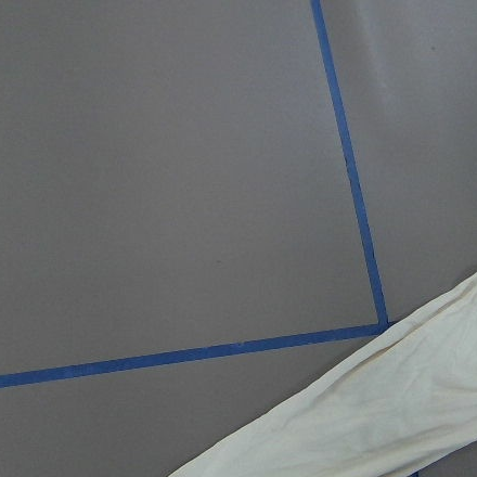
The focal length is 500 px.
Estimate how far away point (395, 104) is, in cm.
51.4
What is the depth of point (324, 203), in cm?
48.0
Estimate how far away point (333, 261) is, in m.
0.468
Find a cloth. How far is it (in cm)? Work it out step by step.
Location: (449, 376)
Endpoints: (339, 364), (412, 472)
Apparent size = √((412 − 339)² + (472 − 364)²) = 130 px
Actual size ≈ 10.9 cm
Depth = focal length × actual size / apparent size = 500 × 10.9 / 130 = 41.9 cm
